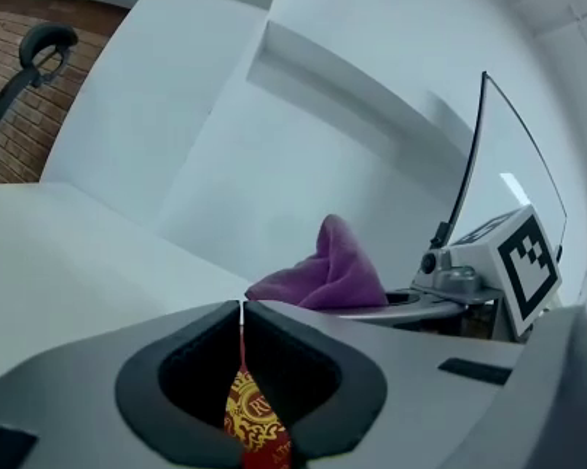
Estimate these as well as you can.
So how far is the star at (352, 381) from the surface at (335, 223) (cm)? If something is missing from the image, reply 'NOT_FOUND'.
NOT_FOUND
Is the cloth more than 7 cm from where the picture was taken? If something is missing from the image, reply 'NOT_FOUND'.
Yes
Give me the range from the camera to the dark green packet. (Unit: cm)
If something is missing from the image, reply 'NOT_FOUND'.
NOT_FOUND
